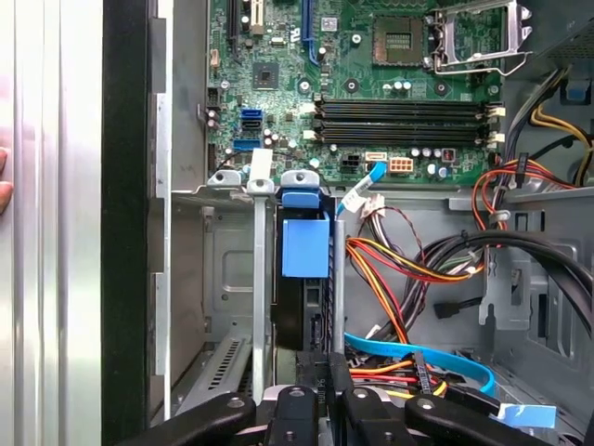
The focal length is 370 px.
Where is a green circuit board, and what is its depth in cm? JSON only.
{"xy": [275, 51], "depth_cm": 30.8}
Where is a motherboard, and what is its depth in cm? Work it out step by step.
Position in the image: (329, 84)
Edge pixels: (208, 90), (499, 92)
Apparent span = √((499 − 208)² + (92 − 90)²) = 291 px
True span ≈ 24.4 cm
Depth = focal length × true span ÷ apparent span = 370 × 24.4 ÷ 291 = 31.0 cm
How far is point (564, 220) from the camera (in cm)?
23.3
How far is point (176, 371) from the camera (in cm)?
22.9
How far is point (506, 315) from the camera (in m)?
0.268
